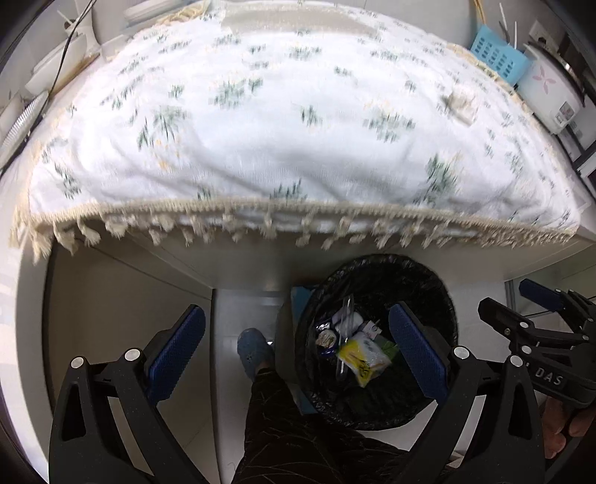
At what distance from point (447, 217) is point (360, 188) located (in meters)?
0.092

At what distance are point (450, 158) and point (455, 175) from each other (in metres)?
0.012

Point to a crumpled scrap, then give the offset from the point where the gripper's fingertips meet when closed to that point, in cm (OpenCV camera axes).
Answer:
[460,104], offset (15.9, -17.0, 1.6)

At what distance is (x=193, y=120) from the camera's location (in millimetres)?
126

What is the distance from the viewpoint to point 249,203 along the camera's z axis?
0.151 m

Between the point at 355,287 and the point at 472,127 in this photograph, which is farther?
the point at 355,287

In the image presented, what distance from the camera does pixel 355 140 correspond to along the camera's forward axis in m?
0.129

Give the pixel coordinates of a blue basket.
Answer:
(499, 60)

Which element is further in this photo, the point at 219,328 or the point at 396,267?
the point at 219,328

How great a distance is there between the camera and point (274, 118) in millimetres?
131

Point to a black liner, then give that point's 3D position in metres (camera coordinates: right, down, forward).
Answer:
(440, 298), at (0.246, 0.092, 0.329)

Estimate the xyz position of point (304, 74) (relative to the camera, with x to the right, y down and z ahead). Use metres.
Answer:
(0.007, -0.144, 0.154)

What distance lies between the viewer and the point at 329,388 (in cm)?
33.2

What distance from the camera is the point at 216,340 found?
33.90 inches

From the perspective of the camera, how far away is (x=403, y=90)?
159 millimetres

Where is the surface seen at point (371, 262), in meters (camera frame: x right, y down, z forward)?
(0.114, 0.027, 0.331)

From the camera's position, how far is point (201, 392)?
2.171 ft

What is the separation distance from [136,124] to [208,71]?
0.083 meters

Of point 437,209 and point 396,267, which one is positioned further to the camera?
point 396,267

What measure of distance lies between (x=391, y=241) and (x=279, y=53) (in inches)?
9.62

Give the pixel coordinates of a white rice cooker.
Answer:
(551,93)
